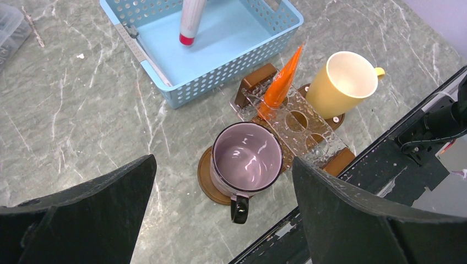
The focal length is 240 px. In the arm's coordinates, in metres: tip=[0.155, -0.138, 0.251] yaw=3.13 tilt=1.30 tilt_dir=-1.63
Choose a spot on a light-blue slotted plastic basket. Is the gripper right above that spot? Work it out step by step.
Light-blue slotted plastic basket: at (245, 32)
Where the gripper would land: (200, 205)
Error right in the picture ≈ 0.072 m
Error up in the picture ≈ 0.356 m
Picture right, in the arm's axes = (cos(yaw), sin(yaw)) = (cos(3.13), sin(3.13)) = (-1.000, 0.012)
Picture up, in the arm's axes = (-sin(yaw), cos(yaw)) = (-0.012, -1.000)
Move = error right × picture right + error up × picture up = 0.072 × (-1.000, 0.012) + 0.356 × (-0.012, -1.000) = (-0.076, -0.355) m
Goal = tip + move = (0.155, -0.138) + (-0.076, -0.355) = (0.079, -0.493) m
Length of the move = √((-0.076)² + (-0.355)²) = 0.363 m
Lined up (within 0.02 m)? 0.363 ≥ 0.02, so no
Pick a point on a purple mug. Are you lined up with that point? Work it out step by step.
Purple mug: at (247, 150)
Where the gripper would land: (200, 205)
Error right in the picture ≈ 0.062 m
Error up in the picture ≈ 0.076 m
Picture right, in the arm's axes = (cos(yaw), sin(yaw)) = (cos(3.13), sin(3.13)) = (-1.000, 0.012)
Picture up, in the arm's axes = (-sin(yaw), cos(yaw)) = (-0.012, -1.000)
Move = error right × picture right + error up × picture up = 0.062 × (-1.000, 0.012) + 0.076 × (-0.012, -1.000) = (-0.063, -0.075) m
Goal = tip + move = (0.155, -0.138) + (-0.063, -0.075) = (0.092, -0.213) m
Length of the move = √((-0.063)² + (-0.075)²) = 0.098 m
Lined up (within 0.02 m)? 0.098 ≥ 0.02, so no
